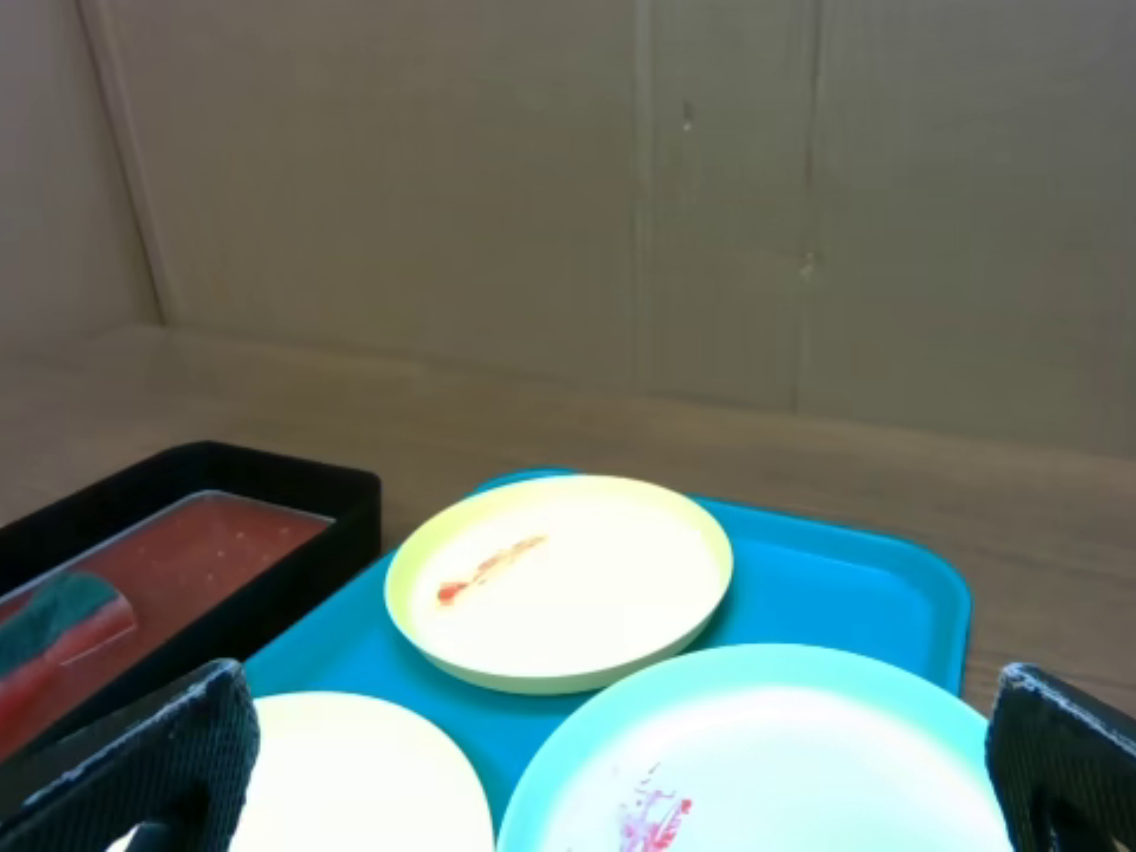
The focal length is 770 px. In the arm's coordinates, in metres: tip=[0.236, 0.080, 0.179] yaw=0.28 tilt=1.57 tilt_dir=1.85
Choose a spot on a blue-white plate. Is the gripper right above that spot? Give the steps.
Blue-white plate: pixel (817, 746)
Spot straight below the gripper: below the picture
Error right in the picture ≈ 0.073 m
Error up in the picture ≈ 0.153 m
Picture right, in the arm's axes = (cos(yaw), sin(yaw)) = (cos(0.28), sin(0.28)) = (0.961, 0.276)
Picture up, in the arm's axes = (-sin(yaw), cos(yaw)) = (-0.276, 0.961)
Move = error right × picture right + error up × picture up = 0.073 × (0.961, 0.276) + 0.153 × (-0.276, 0.961) = (0.028, 0.167) m
Goal = tip + move = (0.236, 0.080) + (0.028, 0.167) = (0.264, 0.247) m
Length of the move = √(0.028² + 0.167²) = 0.169 m
Lined up (within 0.02 m)? 0.169 ≥ 0.02, so no
